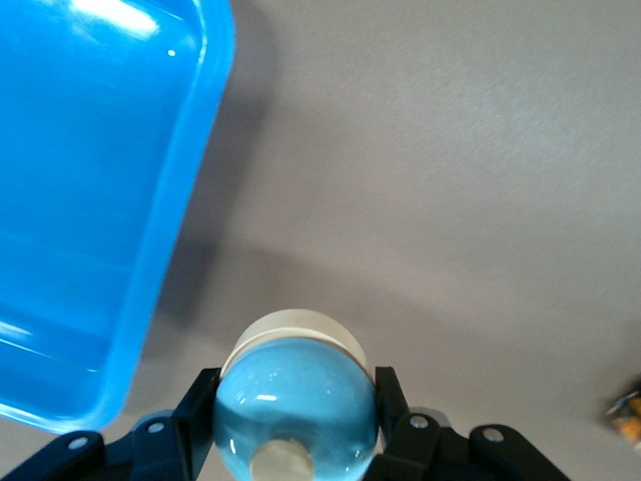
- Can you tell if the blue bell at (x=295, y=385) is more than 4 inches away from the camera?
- yes
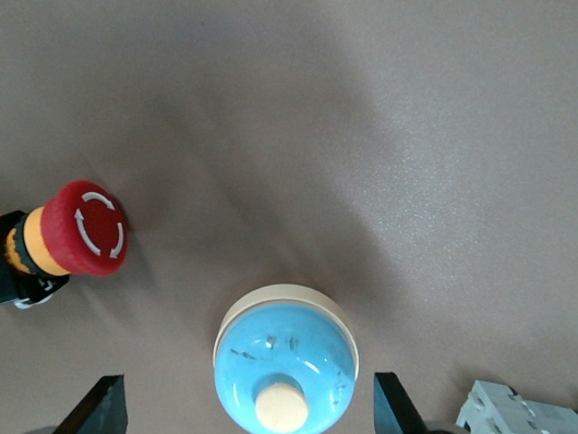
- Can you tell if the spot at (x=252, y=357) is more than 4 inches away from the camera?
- yes
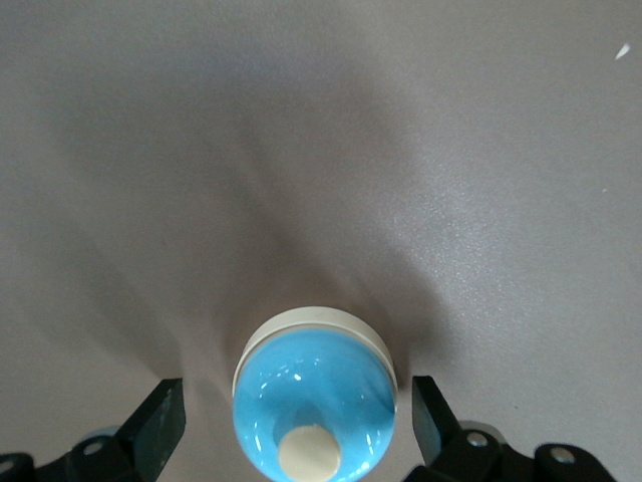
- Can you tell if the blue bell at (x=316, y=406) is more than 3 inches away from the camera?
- yes
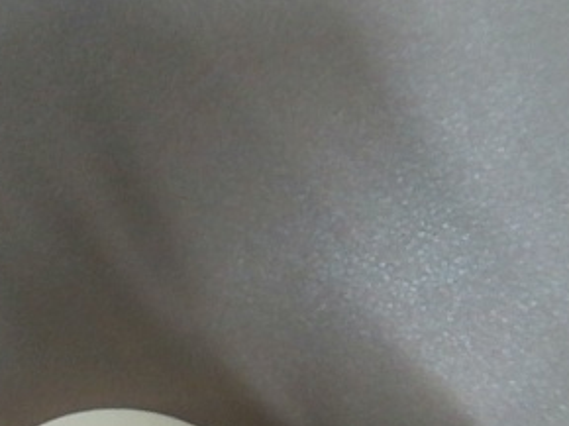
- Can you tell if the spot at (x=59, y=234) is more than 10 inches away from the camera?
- no
